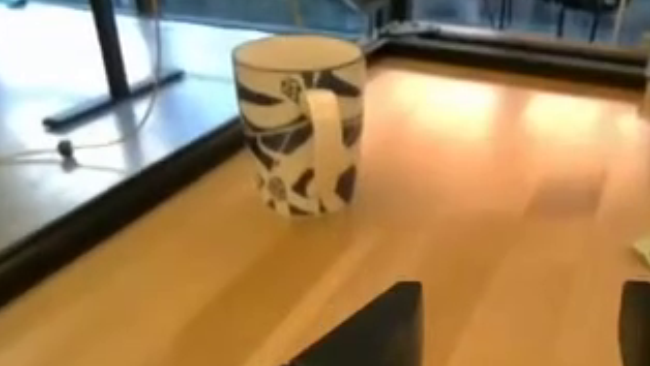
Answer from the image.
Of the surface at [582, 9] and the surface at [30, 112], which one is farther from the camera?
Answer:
surface at [30, 112]
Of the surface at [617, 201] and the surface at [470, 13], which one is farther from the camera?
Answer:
surface at [470, 13]
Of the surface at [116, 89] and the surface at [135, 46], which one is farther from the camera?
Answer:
surface at [135, 46]
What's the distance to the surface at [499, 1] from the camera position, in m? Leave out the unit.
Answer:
3.35
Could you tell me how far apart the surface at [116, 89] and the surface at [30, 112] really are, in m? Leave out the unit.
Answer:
0.36
